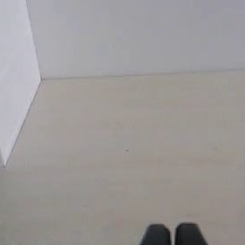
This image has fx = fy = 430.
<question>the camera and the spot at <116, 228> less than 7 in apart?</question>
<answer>No</answer>
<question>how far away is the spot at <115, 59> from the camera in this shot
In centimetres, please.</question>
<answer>68.1 cm</answer>
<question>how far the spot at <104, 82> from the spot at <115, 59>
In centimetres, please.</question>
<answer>3.9 cm</answer>
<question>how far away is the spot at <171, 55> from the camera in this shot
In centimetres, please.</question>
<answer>67.4 cm</answer>
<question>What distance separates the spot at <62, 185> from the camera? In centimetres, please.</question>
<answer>46.0 cm</answer>
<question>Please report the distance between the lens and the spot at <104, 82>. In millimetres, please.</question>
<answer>680 mm</answer>
